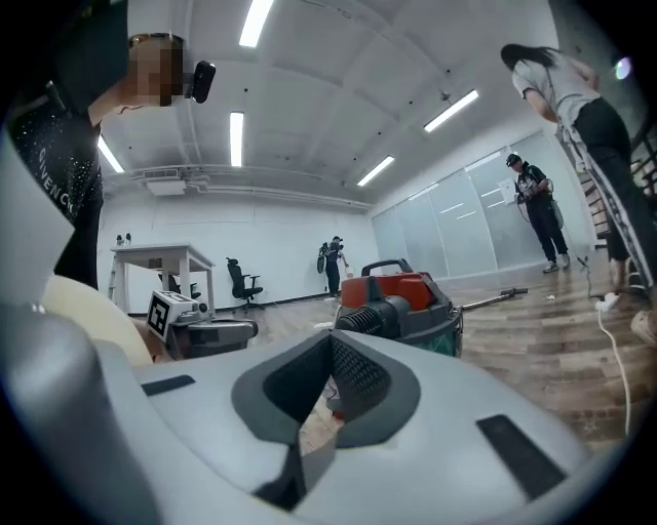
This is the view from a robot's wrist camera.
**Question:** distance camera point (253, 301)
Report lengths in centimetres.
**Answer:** approx. 364.2 cm

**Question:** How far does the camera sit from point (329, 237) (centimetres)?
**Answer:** approx. 496.9 cm

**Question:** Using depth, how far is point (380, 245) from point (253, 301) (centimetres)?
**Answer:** approx. 450.6 cm

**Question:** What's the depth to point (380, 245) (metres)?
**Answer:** approx. 5.487 m

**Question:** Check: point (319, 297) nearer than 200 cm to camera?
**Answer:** no

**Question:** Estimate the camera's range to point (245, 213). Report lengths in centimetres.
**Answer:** approx. 393.8 cm

